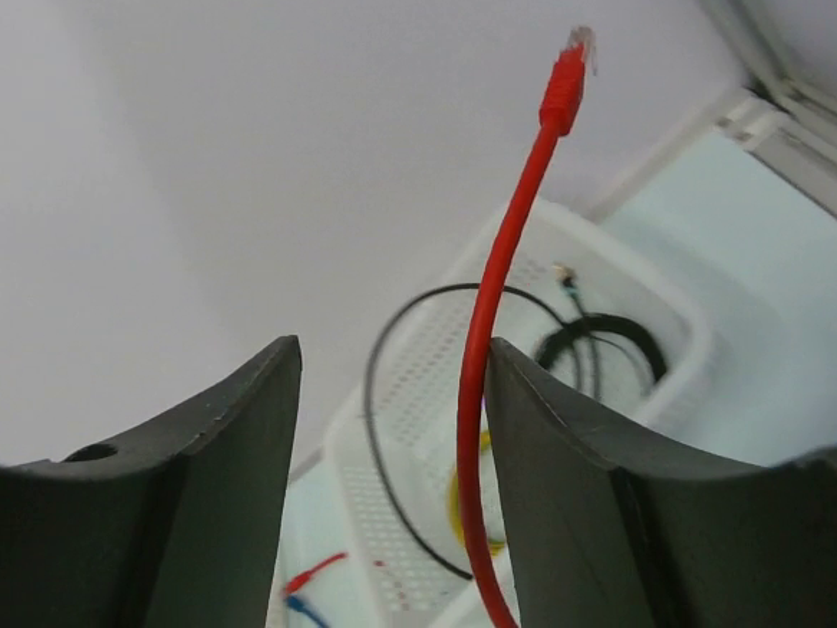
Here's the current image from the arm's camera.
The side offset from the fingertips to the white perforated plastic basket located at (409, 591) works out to 1.3cm right.
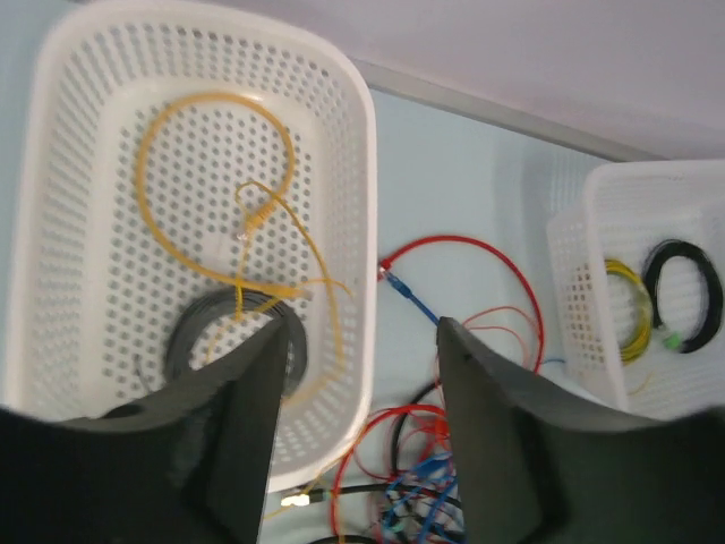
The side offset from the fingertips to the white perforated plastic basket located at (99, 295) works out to 21.6cm left.
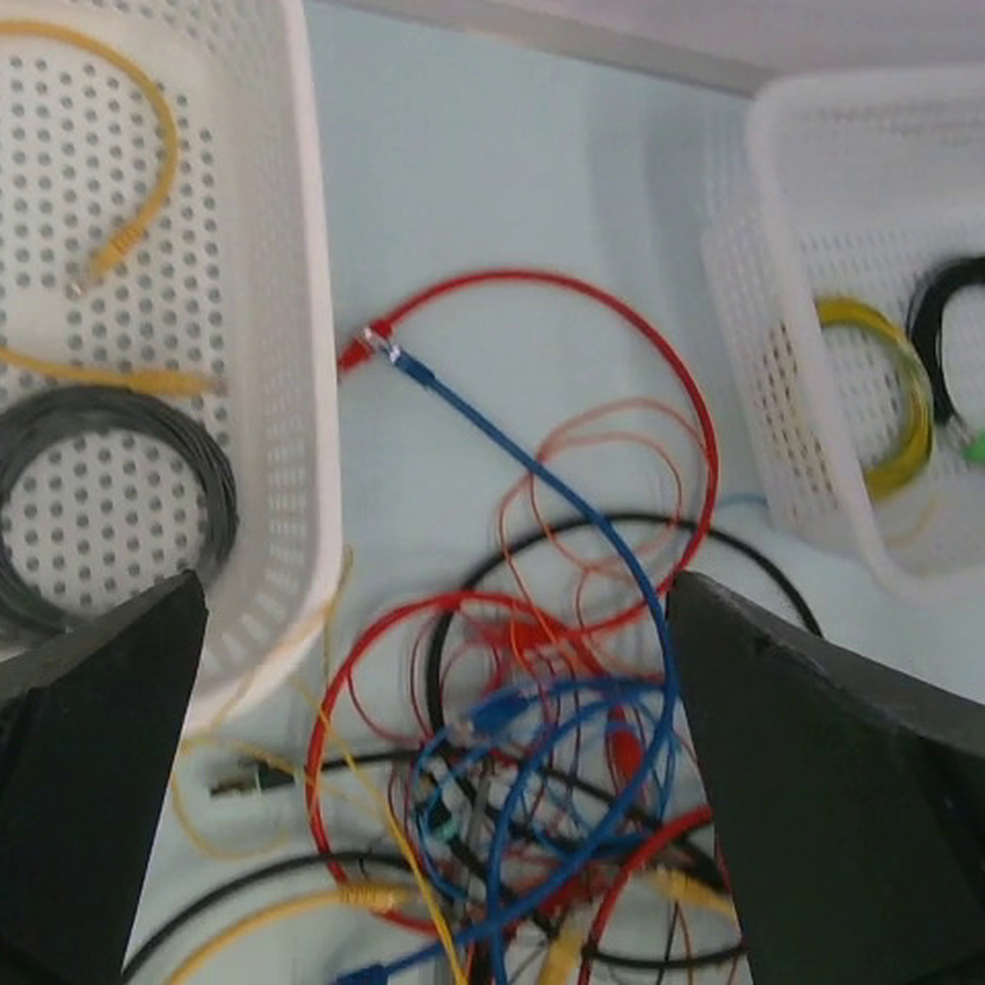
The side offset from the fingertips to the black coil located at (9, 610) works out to 18.2cm left.
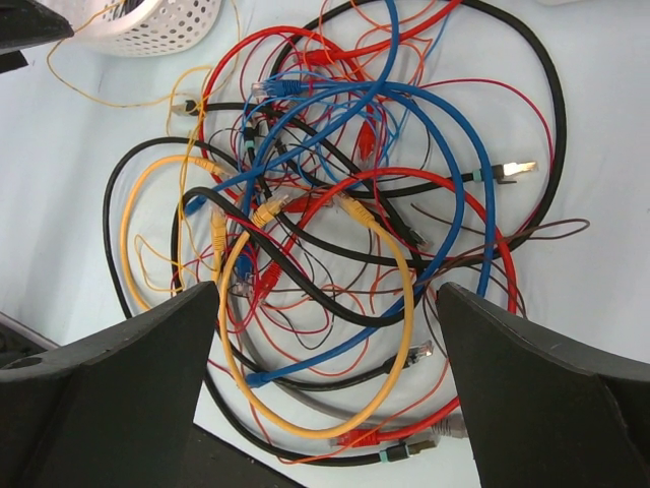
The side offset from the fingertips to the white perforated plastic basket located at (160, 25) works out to 15.4cm left.
